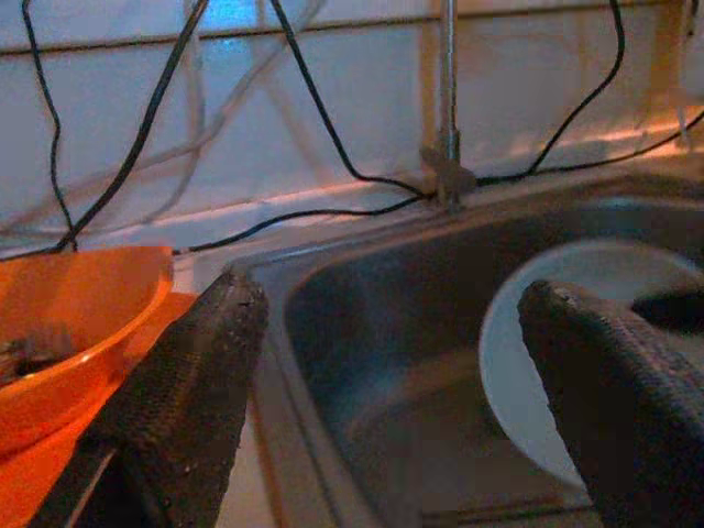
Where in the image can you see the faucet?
(446, 99)

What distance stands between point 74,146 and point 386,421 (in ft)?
1.29

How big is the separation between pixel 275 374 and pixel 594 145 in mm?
546

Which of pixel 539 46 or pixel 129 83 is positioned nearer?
pixel 129 83

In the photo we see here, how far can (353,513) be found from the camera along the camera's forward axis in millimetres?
189

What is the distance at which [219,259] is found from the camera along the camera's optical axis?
0.44m

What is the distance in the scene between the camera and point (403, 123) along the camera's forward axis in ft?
1.68

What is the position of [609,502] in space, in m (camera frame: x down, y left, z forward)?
(0.038, -0.041, 0.072)

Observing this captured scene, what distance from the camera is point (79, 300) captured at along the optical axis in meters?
0.31

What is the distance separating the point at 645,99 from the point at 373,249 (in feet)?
1.53

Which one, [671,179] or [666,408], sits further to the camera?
[671,179]

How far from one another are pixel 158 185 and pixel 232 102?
0.368ft

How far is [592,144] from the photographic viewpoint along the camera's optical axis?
1.993 feet

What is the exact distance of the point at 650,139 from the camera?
616 mm

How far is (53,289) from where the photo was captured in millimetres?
318

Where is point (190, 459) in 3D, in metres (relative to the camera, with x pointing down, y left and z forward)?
(0.028, 0.024, 0.064)

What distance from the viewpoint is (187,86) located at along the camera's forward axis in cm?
42.2
